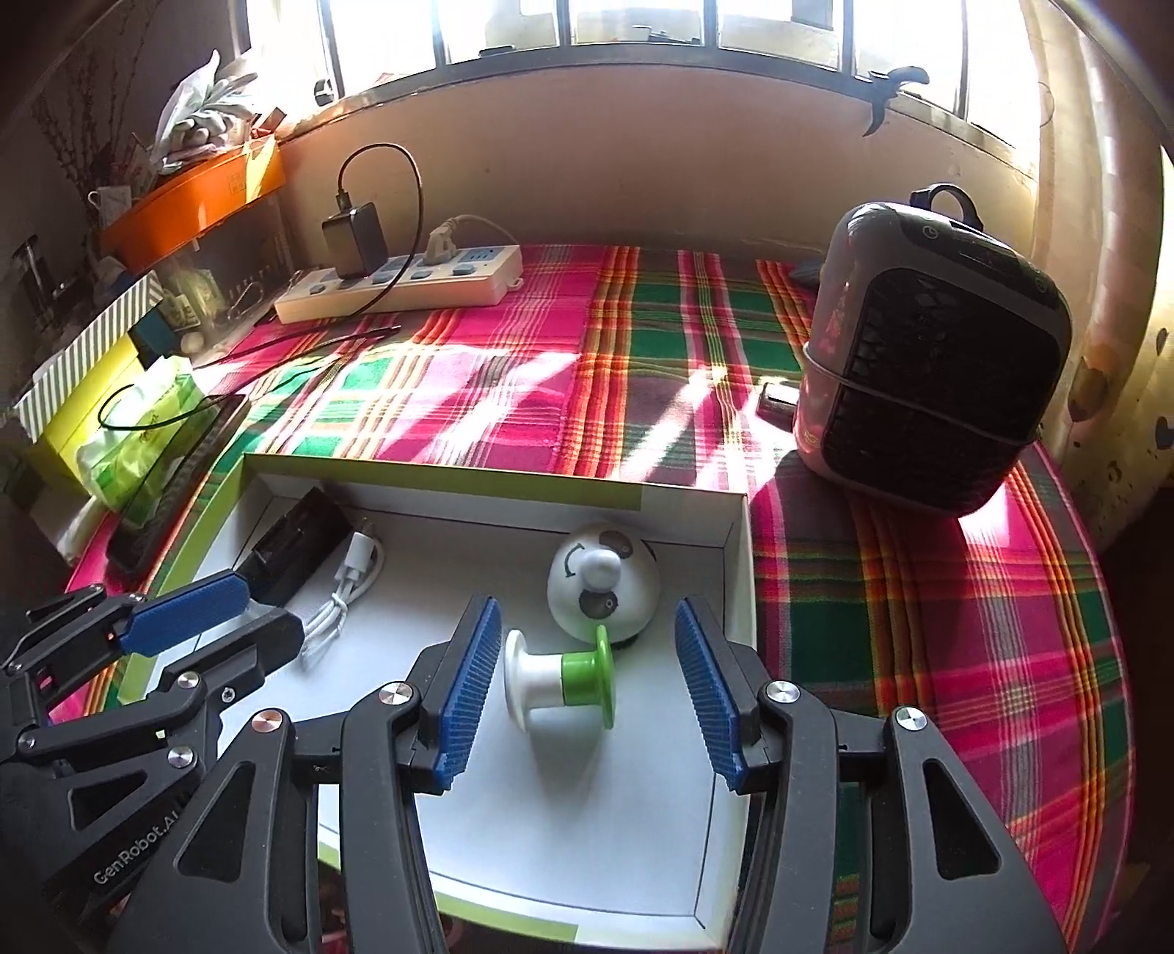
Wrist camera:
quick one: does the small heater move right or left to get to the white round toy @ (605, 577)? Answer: Left
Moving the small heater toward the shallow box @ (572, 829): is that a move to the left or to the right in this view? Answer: Left
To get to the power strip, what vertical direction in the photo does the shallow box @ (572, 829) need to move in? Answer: Up
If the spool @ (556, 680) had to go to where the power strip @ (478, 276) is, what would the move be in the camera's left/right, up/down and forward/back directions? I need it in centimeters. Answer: Left: 7.2cm / up: 21.9cm / forward: 18.6cm
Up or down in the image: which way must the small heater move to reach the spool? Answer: Down
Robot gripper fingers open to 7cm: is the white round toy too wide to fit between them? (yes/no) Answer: No
